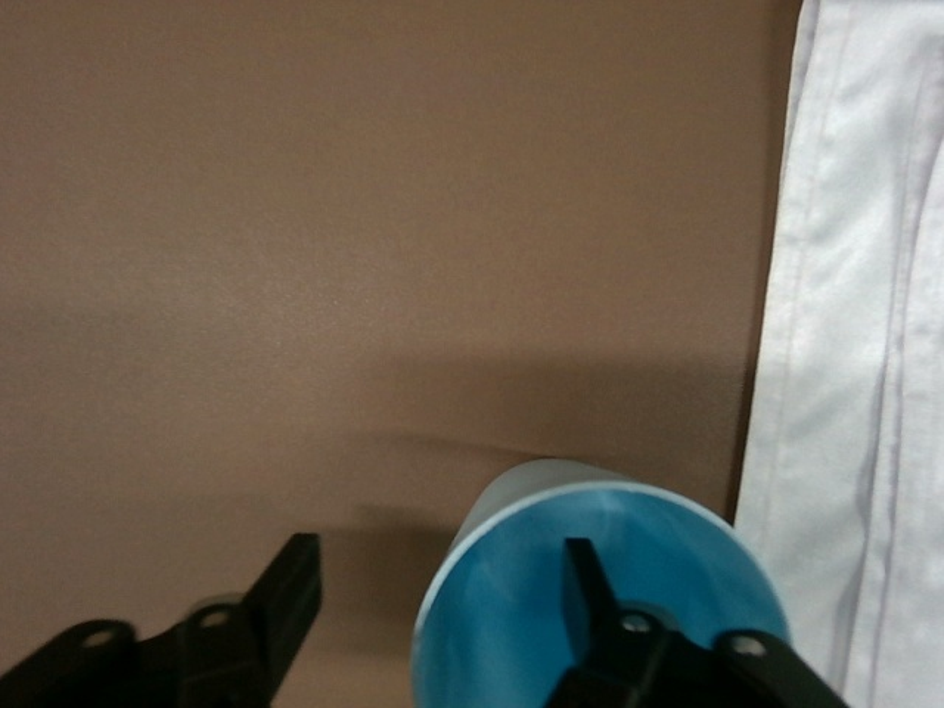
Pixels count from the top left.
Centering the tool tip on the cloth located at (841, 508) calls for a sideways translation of 0.13 m right.
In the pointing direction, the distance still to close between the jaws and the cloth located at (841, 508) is 0.03 m.
